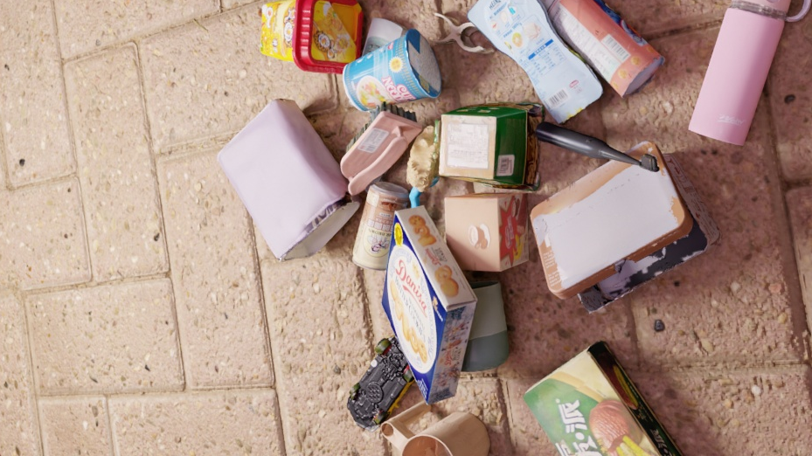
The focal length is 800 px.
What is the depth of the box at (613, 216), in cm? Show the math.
Edges: (545, 278), (696, 192)
Actual size across the line of sight ≈ 20.2 cm
Apparent size = √((696 - 545)² + (278 - 192)²) = 174 px
Distance from the camera = focal length × actual size / apparent size = 800 × 20.2 / 174 = 92.9 cm
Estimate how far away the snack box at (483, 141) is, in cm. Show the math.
Edges: (438, 148), (538, 148)
Actual size across the line of sight ≈ 12.9 cm
Apparent size = 538 - 438 = 100 px
Distance from the camera = focal length × actual size / apparent size = 800 × 12.9 / 100 = 103.2 cm
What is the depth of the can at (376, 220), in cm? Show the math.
Edges: (391, 183), (369, 269)
Actual size across the line of sight ≈ 12.6 cm
Apparent size = √((391 - 369)² + (269 - 183)²) = 89 px
Distance from the camera = focal length × actual size / apparent size = 800 × 12.6 / 89 = 113.3 cm
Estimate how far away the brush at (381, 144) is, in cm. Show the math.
Edges: (414, 114), (348, 192)
Actual size across the line of sight ≈ 14.0 cm
Apparent size = √((414 - 348)² + (192 - 114)²) = 102 px
Distance from the camera = focal length × actual size / apparent size = 800 × 14.0 / 102 = 109.8 cm
